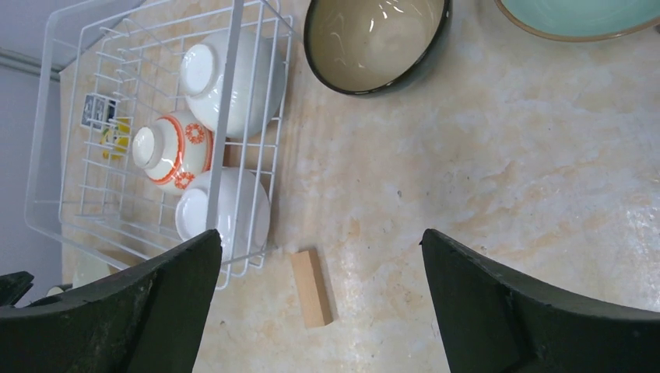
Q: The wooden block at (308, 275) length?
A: 2.9 inches
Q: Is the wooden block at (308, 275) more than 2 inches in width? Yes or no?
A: No
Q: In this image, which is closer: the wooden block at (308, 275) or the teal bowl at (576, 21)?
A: The teal bowl
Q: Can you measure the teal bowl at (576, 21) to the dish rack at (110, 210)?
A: 26.6 inches
